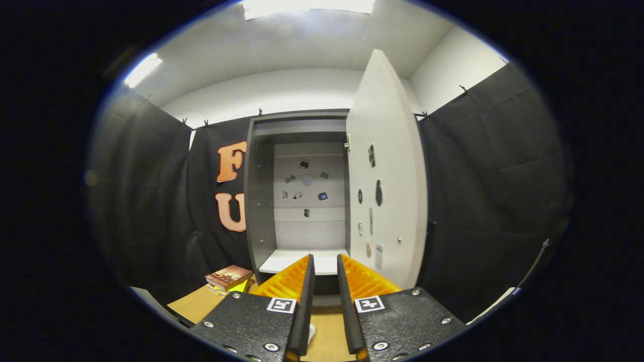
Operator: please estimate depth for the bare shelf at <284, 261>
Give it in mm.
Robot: It's 578 millimetres away.
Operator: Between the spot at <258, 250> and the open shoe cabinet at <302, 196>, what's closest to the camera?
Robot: I'd say the spot at <258, 250>.
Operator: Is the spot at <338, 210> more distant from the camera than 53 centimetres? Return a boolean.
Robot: true
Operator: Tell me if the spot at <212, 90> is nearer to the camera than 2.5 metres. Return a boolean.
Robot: true
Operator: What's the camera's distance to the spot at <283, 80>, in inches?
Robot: The camera is 47 inches from the spot at <283, 80>.
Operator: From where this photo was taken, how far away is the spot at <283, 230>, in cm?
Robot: The depth is 76 centimetres.
